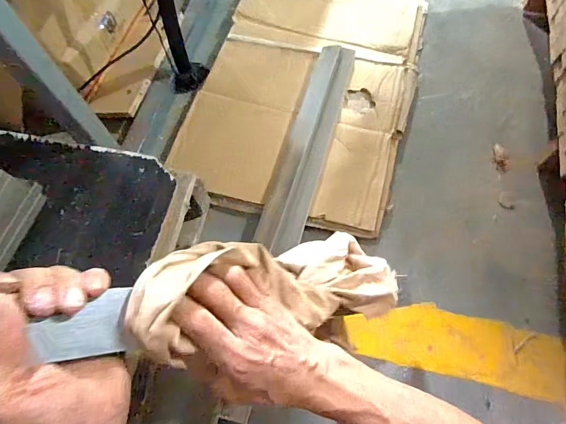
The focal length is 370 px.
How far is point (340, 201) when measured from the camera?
733 millimetres

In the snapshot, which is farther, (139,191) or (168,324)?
(139,191)

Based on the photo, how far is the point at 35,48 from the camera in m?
0.503

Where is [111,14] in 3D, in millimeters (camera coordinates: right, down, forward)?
(-367, -427, 851)

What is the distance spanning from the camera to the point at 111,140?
674 millimetres

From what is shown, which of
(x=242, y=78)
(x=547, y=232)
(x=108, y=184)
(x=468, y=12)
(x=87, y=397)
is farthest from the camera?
(x=468, y=12)

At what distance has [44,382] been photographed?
241mm

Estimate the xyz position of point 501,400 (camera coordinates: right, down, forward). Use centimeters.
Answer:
(37.2, 32.1, 60.4)

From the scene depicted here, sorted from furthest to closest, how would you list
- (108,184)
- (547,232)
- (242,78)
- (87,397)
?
(242,78), (547,232), (108,184), (87,397)

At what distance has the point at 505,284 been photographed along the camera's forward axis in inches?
27.10

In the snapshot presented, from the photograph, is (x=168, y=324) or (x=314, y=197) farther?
(x=314, y=197)

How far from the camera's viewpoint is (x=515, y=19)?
97.3 centimetres

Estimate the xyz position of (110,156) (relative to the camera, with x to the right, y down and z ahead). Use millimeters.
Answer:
(-272, -89, 629)

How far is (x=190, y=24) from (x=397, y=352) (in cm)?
83.3

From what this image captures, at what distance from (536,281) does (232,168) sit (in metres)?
0.634

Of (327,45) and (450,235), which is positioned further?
(327,45)

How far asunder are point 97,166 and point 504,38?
104.6 centimetres

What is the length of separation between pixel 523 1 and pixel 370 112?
0.622 meters

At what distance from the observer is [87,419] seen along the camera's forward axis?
0.842ft

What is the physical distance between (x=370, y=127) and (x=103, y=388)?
2.237 feet

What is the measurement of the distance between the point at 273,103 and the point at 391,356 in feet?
1.820

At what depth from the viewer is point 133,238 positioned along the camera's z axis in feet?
1.941

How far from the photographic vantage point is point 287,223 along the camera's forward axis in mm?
694
